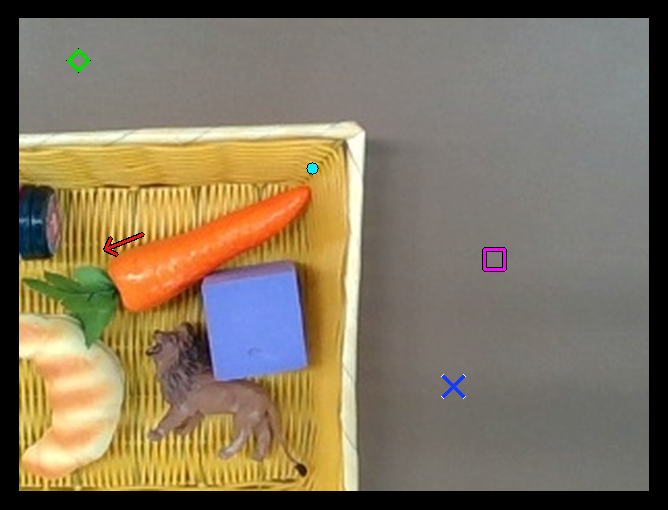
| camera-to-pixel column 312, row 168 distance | 20.5 inches |
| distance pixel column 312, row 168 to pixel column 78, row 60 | 6.7 inches |
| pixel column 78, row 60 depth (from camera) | 20.5 inches |
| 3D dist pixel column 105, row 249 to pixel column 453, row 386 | 10.4 inches |
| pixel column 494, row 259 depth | 22.3 inches |
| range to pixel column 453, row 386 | 22.8 inches |
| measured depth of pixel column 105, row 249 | 21.2 inches |
